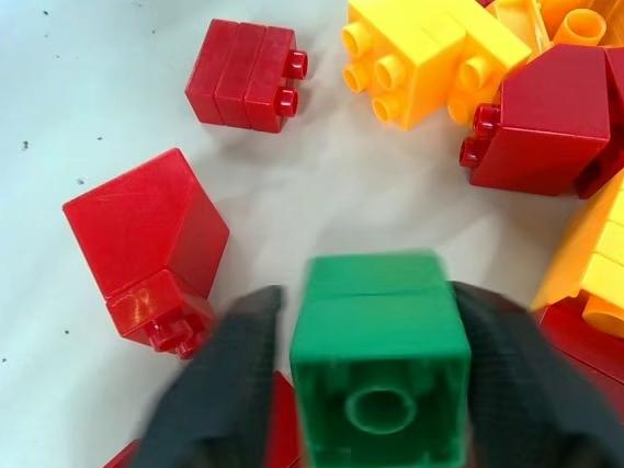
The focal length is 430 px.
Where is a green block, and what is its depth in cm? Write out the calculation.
Pixel: (378, 367)
Edges: (291, 362), (469, 362)
Span in the image = 469 − 291 = 178 px
Physical span ≈ 3.0 cm
Depth = focal length × physical span ÷ span in the image = 430 × 3.0 ÷ 178 = 7.2 cm
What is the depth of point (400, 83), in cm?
12.3
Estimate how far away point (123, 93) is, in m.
0.151
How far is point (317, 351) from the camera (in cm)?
7.4
